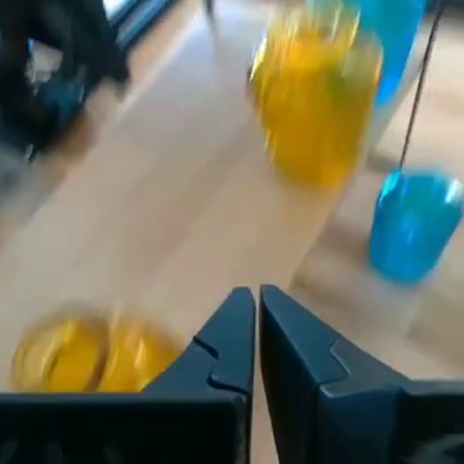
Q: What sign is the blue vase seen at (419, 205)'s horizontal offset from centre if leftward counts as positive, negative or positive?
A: Negative.
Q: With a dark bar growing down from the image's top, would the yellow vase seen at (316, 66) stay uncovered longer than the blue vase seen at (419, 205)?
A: No.
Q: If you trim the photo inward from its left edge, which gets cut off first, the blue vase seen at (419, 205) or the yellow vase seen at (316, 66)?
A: The yellow vase.
